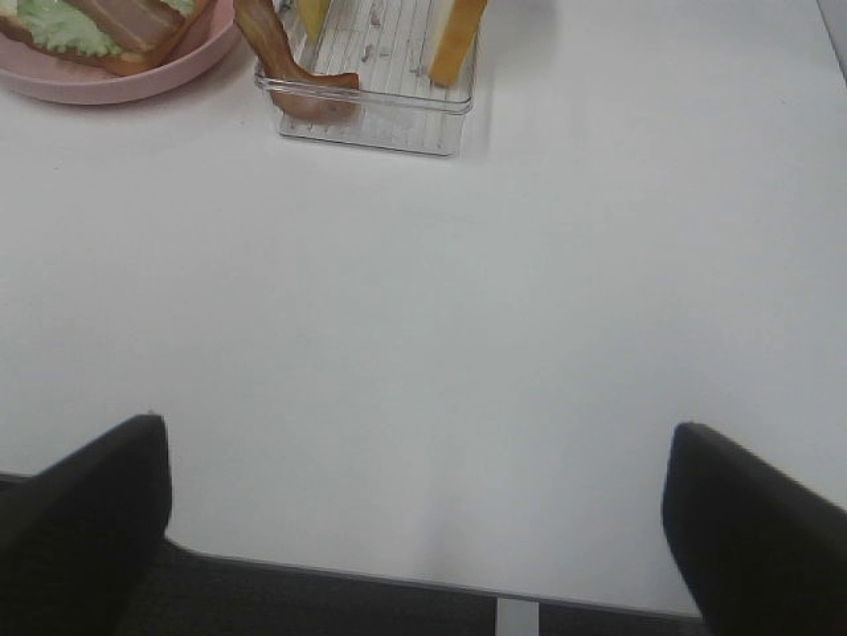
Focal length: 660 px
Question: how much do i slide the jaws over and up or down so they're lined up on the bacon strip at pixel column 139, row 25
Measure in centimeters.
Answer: Translate 17.8 cm to the left and 8.0 cm up.

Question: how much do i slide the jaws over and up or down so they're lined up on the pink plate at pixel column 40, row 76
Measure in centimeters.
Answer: Translate 24.4 cm to the left and 4.9 cm up.

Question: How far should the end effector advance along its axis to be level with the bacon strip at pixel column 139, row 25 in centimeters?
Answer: Looks like 37.3 cm.

